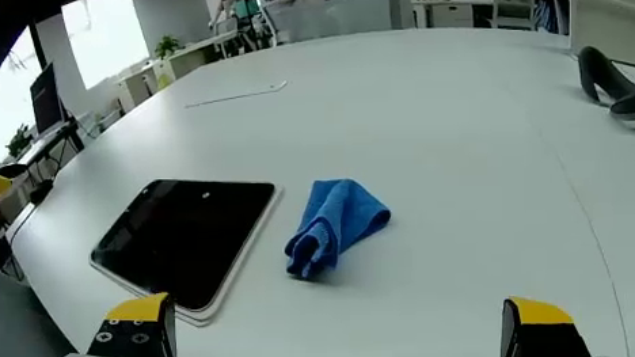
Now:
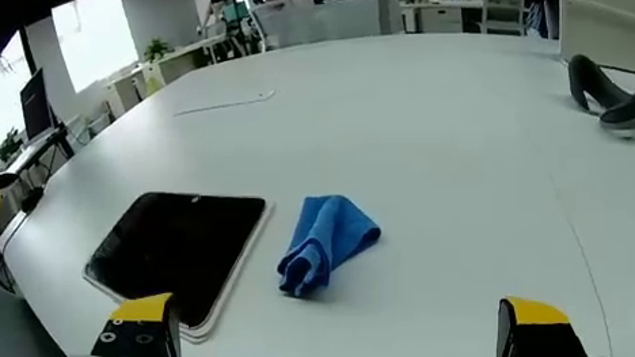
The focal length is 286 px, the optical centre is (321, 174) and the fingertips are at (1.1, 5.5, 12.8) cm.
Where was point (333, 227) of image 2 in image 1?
[342, 209]
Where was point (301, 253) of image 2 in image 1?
[309, 231]
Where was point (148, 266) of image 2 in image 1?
[155, 252]
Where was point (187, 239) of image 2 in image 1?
[195, 224]
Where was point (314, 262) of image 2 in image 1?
[322, 241]
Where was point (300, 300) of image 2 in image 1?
[307, 283]
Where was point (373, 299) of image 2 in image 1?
[382, 283]
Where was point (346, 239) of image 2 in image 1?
[356, 221]
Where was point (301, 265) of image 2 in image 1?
[309, 243]
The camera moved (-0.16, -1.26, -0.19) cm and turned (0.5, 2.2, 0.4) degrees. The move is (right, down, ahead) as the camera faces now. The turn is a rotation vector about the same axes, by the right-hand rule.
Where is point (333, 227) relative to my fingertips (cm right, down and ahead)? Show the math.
Same point in image 1: (342, 209)
Lens distortion: small
Without the rotation = (342, 209) rotated by (-0.5, -2.2, -0.4) degrees = (331, 211)
Shift in y = 211 - 227 = -16 px
Pixels from centre = 211 - 174 = 37 px
Depth = (focal length * move down - pixels from centre * move ahead) / shift = (286 * (-1.26) - 37 * (-0.19)) / (-16) = (-360.36 - (-7.03)) / (-16) = -353.33 / (-16) = 22.1 cm
Right of the camera = (x - centre x) * depth / focal length = (333 - 321) * 22.1 / 286 = 0.9 cm
Down from the camera = (y - centre y) * depth / focal length = (227 - 174) * 22.1 / 286 = 4.1 cm
From the fingertips = (right, down, depth) - fingertips = (0.9, 4.1, 22.1) - (1.1, 5.5, 12.8) = (-0.2, -1.4, 9.3) cm
Would closing now pinch that exact spot? no
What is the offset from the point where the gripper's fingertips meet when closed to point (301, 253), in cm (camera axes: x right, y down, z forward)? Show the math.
Same point in image 1: (309, 231)
Lens distortion: small
Without the rotation = (309, 231) rotated by (-0.5, -2.2, -0.4) degrees = (298, 234)
Shift in y = 234 - 253 = -19 px
Pixels from centre = 234 - 174 = 60 px
Depth = (focal length * move down - pixels from centre * move ahead) / shift = (286 * (-1.26) - 60 * (-0.19)) / (-19) = (-360.36 - (-11.4)) / (-19) = -348.96 / (-19) = 18.4 cm
Right of the camera = (x - centre x) * depth / focal length = (301 - 321) * 18.4 / 286 = -1.3 cm
Down from the camera = (y - centre y) * depth / focal length = (253 - 174) * 18.4 / 286 = 5.1 cm
From the fingertips = (right, down, depth) - fingertips = (-1.3, 5.1, 18.4) - (1.1, 5.5, 12.8) = (-2.4, -0.4, 5.6) cm
Would closing now pinch that exact spot? no
